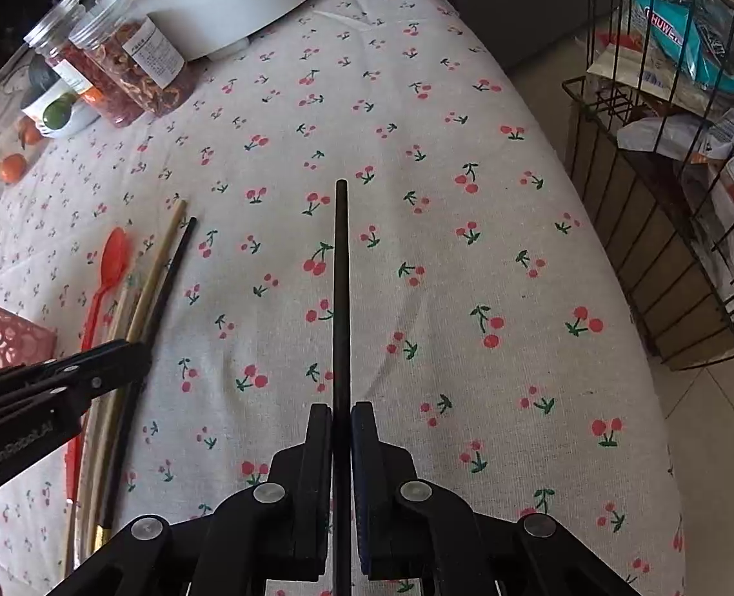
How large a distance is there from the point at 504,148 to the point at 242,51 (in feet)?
0.840

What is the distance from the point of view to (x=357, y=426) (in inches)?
3.98

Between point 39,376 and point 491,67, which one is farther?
point 491,67

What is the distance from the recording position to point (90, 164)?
30.2cm

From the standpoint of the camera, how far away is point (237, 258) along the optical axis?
0.209m

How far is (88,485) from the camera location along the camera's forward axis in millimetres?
173

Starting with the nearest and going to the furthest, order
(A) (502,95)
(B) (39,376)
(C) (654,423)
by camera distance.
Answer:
(C) (654,423) < (B) (39,376) < (A) (502,95)

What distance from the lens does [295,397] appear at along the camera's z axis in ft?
0.559

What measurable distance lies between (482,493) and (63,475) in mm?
255

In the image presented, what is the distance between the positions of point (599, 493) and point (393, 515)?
101 mm

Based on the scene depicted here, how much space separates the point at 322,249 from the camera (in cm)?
19.5

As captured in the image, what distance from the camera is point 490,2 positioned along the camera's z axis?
45.7cm

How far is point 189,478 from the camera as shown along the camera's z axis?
6.58 inches

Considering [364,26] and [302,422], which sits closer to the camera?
[302,422]

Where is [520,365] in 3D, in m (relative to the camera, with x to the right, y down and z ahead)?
(0.061, 0.026, 0.147)

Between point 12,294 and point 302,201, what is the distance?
31.8 centimetres

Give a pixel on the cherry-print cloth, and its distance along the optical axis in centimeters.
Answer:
(470,248), 17.4 centimeters

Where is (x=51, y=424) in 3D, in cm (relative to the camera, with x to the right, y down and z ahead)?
(-10.3, 4.1, 9.5)
